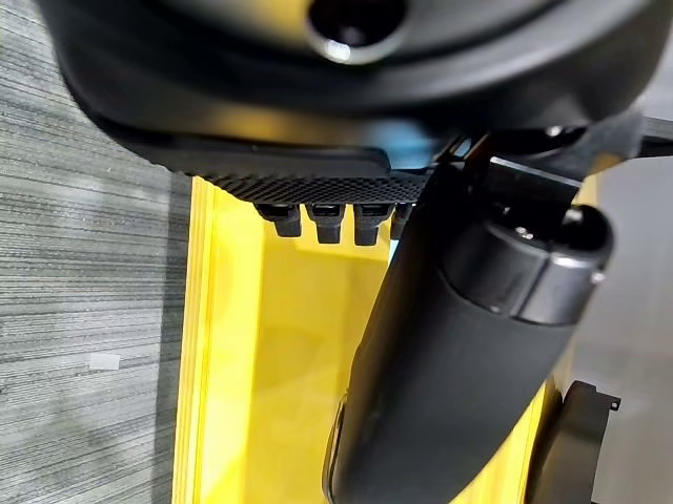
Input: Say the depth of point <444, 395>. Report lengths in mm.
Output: 64 mm
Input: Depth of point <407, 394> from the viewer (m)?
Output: 0.066 m
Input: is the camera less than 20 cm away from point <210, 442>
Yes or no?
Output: no
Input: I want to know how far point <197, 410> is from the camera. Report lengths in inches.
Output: 17.6 in
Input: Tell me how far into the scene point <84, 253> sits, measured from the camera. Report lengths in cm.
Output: 48.5 cm
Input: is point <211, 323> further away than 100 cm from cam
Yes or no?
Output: no
